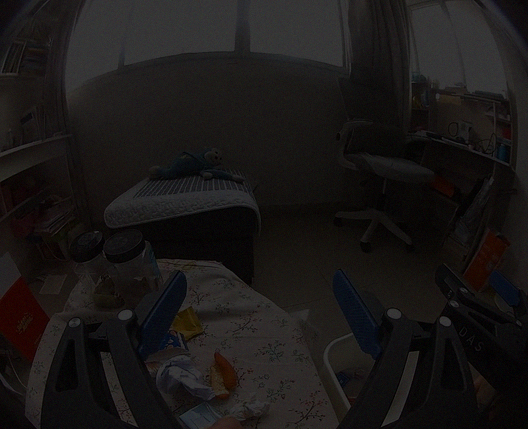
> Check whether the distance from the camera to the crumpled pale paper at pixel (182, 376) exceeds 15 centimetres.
yes
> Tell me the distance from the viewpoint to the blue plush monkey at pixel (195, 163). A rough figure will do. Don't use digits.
eighty-seven centimetres
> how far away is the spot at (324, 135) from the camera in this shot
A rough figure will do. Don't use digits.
one hundred twenty-three centimetres
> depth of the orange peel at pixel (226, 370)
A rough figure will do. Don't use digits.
twenty-six centimetres
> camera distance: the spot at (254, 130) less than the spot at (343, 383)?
no
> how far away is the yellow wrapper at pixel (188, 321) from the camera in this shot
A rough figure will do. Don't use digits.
thirty-four centimetres
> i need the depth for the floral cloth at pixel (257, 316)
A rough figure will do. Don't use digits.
thirty-eight centimetres
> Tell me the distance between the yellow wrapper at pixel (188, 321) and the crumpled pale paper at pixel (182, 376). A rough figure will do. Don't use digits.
fourteen centimetres
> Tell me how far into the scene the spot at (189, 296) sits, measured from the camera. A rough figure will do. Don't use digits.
forty-one centimetres
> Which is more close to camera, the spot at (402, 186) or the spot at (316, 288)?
the spot at (316, 288)
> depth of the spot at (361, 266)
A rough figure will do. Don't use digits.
ninety-one centimetres
